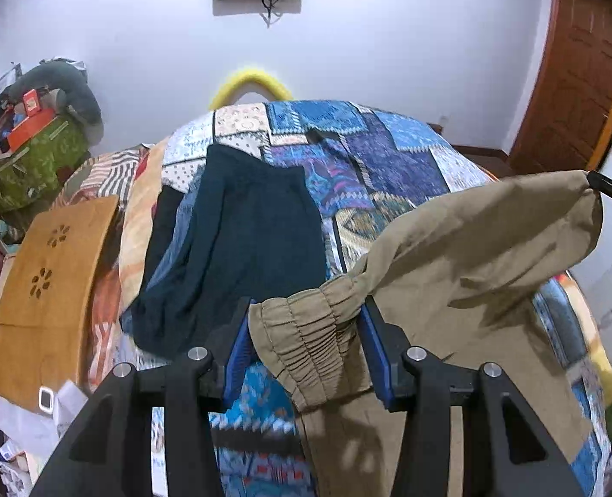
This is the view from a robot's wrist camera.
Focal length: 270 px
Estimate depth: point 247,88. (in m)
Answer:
That's 1.145m.
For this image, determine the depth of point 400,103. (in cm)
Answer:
Depth: 138.3cm.
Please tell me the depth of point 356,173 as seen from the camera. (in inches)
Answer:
That's 21.3in.
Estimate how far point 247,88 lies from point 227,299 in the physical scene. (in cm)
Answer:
It comes to 121.9cm.
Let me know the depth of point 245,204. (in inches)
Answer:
Somewhere near 15.3in.
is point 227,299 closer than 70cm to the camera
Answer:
yes
